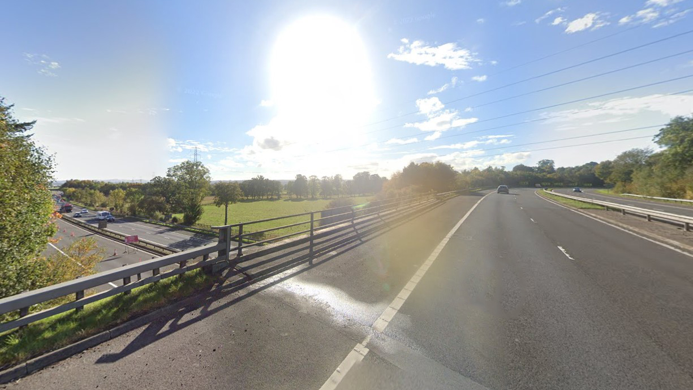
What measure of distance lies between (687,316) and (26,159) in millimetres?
18633

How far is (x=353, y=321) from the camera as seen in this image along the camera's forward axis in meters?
3.78

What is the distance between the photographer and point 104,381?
2490 mm

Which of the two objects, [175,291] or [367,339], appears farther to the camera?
[175,291]

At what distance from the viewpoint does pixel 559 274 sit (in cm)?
567

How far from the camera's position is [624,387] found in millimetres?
2451

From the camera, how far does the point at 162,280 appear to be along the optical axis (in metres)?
4.56

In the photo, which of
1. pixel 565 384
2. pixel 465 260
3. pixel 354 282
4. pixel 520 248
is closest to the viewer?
pixel 565 384

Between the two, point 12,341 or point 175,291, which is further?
point 175,291

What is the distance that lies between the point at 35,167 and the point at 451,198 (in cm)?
3757

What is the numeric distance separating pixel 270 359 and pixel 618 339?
4807 mm

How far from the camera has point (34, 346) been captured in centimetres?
278

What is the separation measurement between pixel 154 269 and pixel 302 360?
3650 mm

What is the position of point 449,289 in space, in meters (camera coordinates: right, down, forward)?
(2.20, 2.02, 4.91)

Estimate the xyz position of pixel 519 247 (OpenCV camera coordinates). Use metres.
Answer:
(6.07, 1.86, 8.09)

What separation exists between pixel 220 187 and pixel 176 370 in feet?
146

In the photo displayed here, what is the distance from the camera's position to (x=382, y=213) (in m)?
15.2

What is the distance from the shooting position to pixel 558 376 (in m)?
2.61

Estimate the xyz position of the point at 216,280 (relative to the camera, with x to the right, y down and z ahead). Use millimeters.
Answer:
(-2827, 1862, 4996)

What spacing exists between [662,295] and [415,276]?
4747 millimetres

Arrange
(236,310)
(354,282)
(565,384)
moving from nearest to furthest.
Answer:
(565,384) < (236,310) < (354,282)

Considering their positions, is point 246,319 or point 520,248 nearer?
point 246,319

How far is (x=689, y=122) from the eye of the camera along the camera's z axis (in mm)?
30734
